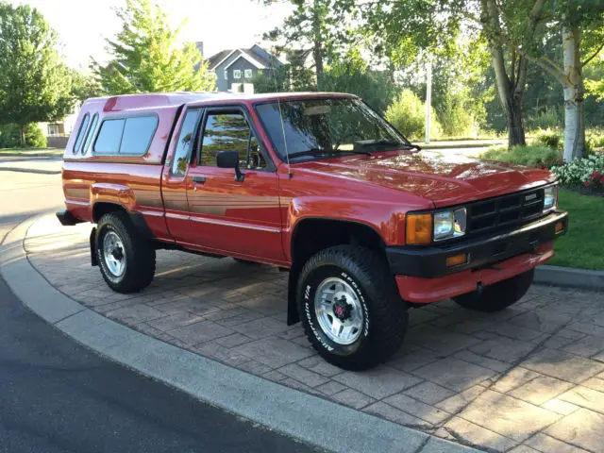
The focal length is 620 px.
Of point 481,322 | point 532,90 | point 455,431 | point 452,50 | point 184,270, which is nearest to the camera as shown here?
point 455,431

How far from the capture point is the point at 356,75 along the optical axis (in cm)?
4603

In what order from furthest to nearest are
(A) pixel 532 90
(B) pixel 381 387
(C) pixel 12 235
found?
(A) pixel 532 90, (C) pixel 12 235, (B) pixel 381 387

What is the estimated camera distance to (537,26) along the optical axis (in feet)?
36.6

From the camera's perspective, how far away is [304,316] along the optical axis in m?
4.67

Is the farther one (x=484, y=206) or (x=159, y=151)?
(x=159, y=151)

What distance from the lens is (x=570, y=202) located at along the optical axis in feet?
29.6

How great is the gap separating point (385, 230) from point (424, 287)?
0.44 meters

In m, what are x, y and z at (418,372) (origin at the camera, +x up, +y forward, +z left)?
(-1.02, 4.39, -0.82)

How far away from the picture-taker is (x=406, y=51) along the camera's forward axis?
15.3 meters

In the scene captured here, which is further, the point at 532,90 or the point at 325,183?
the point at 532,90

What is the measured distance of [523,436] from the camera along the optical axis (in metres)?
3.42

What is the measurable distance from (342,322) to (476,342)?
116cm

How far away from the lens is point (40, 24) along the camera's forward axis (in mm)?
46406

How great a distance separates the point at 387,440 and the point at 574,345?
200 cm

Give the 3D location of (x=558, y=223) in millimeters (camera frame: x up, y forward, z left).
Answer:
(26, 4902, -2012)

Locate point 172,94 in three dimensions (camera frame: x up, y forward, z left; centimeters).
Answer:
(139, 657, 137)

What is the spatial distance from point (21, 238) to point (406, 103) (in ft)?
105

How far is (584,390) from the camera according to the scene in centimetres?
394

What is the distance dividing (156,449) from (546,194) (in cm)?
344

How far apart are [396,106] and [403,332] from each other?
1447 inches

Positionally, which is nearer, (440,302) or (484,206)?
(484,206)

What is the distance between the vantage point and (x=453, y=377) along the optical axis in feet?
14.0
